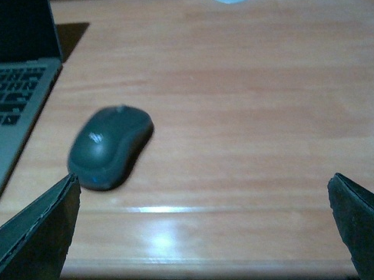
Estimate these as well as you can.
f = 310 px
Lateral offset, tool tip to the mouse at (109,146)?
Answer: Left: 2.6 inches
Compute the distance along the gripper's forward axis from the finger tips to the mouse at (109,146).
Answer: ~5.5 inches
